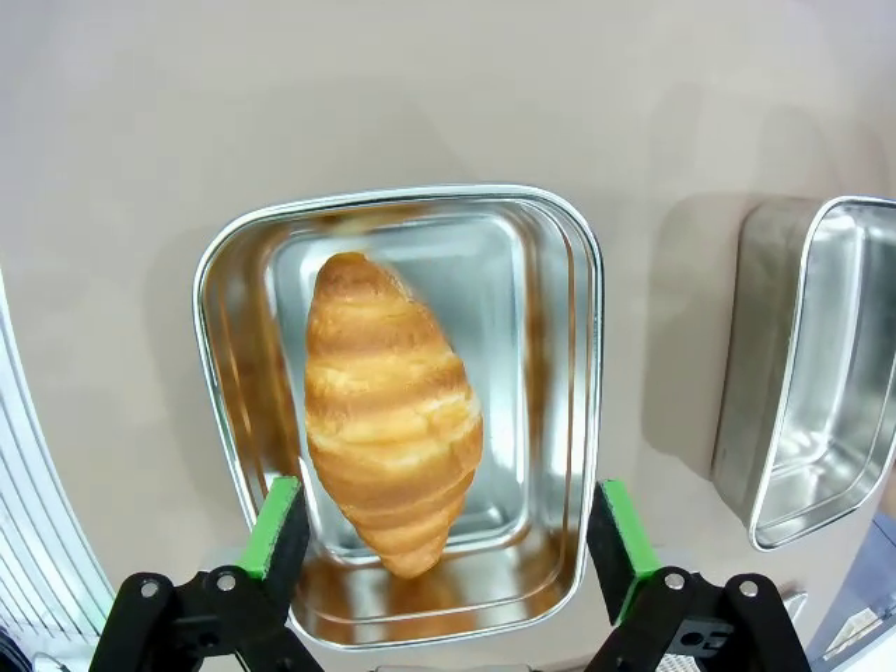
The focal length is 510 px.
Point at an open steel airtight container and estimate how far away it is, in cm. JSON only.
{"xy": [588, 350], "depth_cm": 16.6}
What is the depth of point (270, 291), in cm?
19.2
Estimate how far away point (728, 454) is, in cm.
23.8
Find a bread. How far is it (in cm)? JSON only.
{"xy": [392, 413], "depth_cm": 17.5}
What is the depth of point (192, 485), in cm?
22.0
